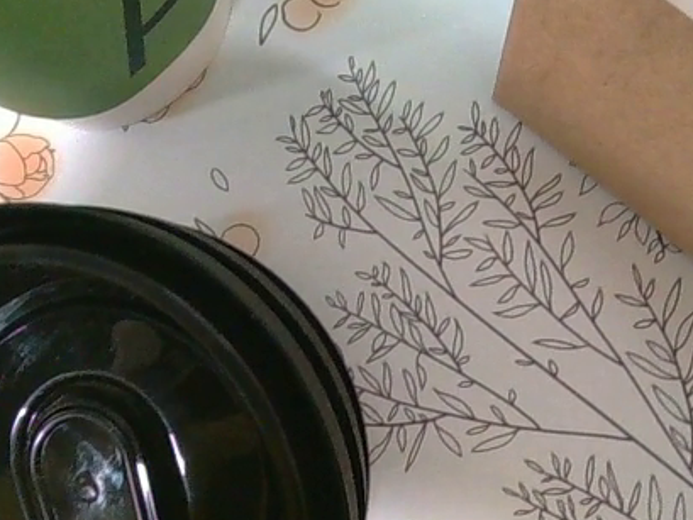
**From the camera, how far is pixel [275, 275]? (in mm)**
138 millimetres

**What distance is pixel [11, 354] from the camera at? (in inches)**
4 inches

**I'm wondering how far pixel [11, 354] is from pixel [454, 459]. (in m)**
0.08 metres

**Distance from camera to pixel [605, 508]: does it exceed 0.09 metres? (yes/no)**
yes

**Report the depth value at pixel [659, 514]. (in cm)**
12 centimetres

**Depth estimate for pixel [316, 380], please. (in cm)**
9 centimetres

